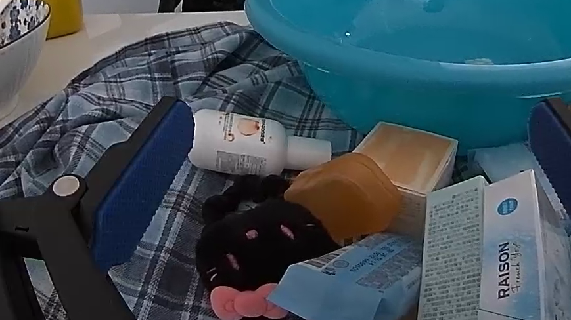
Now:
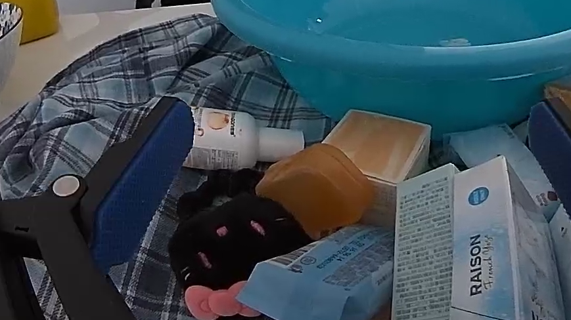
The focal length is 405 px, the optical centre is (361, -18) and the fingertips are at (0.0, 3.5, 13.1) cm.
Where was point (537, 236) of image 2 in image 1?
[560, 247]
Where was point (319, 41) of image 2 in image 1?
[349, 53]
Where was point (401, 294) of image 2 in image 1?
[428, 299]
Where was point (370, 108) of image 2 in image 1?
[398, 121]
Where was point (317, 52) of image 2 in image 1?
[349, 63]
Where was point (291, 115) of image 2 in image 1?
[317, 125]
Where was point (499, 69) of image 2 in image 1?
[523, 88]
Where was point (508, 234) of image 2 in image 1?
[535, 242]
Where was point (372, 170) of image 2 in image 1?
[401, 180]
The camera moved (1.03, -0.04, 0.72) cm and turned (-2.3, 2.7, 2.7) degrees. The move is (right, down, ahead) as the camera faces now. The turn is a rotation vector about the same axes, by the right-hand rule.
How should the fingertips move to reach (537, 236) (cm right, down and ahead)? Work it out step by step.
Same point in image 1: (560, 247)
Lens distortion: too large to triangulate
Depth ~ 11.6 cm
Right of the camera ~ 6.4 cm
Down from the camera ~ 9.3 cm
From the fingertips = (right, down, depth) - fingertips = (6.4, 9.3, 11.6) - (0.0, 3.5, 13.1) = (6.4, 5.8, -1.5) cm
Between the fingers? no
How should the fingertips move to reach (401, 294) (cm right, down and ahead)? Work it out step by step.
Same point in image 1: (428, 299)
Lens distortion: too large to triangulate
Depth ~ 11.1 cm
Right of the camera ~ 1.4 cm
Down from the camera ~ 11.0 cm
From the fingertips = (right, down, depth) - fingertips = (1.4, 11.0, 11.1) - (0.0, 3.5, 13.1) = (1.4, 7.5, -2.0) cm
Between the fingers? no
